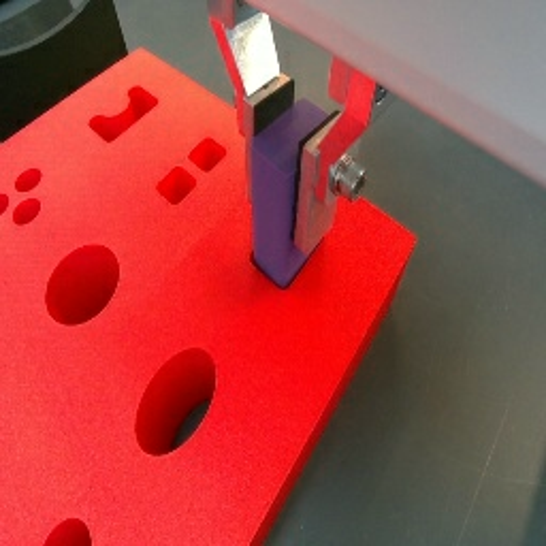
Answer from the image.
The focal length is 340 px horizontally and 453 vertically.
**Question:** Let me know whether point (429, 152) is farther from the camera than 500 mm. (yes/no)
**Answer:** No.

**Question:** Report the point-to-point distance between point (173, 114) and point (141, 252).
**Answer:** 85 mm or so.

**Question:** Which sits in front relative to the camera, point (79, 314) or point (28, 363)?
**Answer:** I'd say point (28, 363).

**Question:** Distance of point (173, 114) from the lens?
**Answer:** That's 217 mm.

